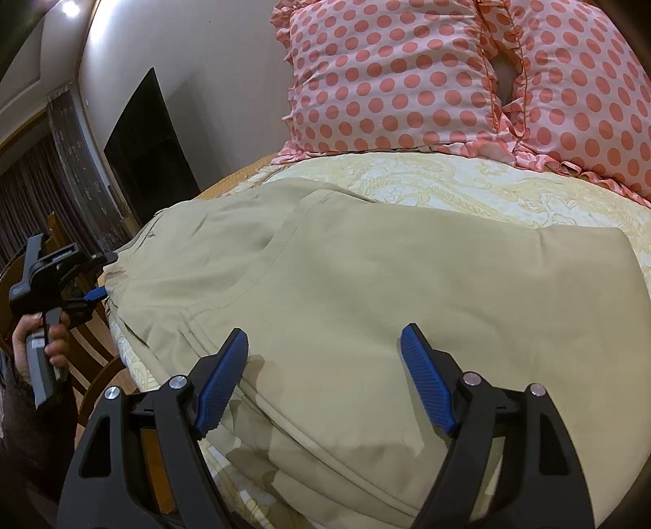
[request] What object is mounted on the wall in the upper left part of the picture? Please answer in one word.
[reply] Television
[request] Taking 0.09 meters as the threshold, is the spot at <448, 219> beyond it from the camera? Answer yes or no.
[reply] yes
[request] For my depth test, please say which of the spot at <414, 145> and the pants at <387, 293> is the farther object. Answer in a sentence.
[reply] Between the spot at <414, 145> and the pants at <387, 293>, the greater distance from the camera belongs to the spot at <414, 145>.
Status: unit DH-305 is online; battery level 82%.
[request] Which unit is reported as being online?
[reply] DH-305
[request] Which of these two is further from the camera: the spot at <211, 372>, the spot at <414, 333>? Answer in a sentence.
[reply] Between the spot at <211, 372> and the spot at <414, 333>, the greater distance from the camera belongs to the spot at <414, 333>.
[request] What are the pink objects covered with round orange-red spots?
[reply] Two pillows
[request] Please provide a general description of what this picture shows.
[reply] A beige garment resembling trousers lies on a bed with polka-dot pillows, while two gripper fingers reach in from the bottom and a hand holds another gripper at the left.
